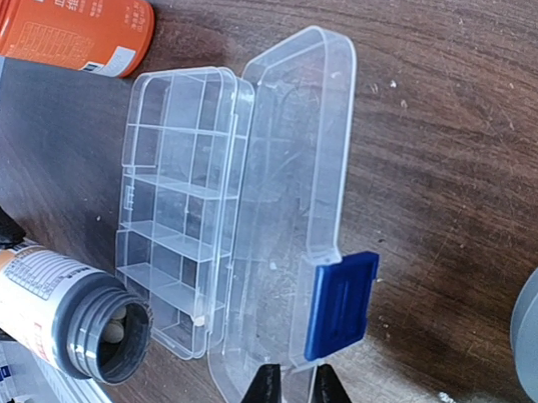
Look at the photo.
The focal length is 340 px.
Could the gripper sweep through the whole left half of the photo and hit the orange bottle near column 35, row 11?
yes

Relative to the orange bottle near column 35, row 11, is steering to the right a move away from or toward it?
away from

